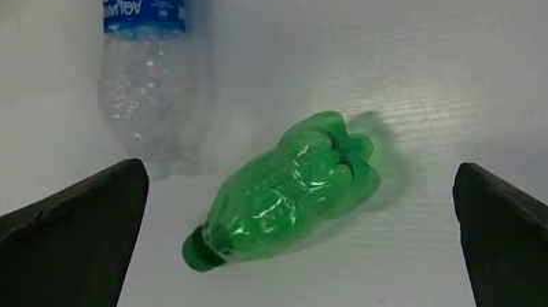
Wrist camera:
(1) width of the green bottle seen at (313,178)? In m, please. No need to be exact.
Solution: 0.06
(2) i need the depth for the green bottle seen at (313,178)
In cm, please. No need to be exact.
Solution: 30
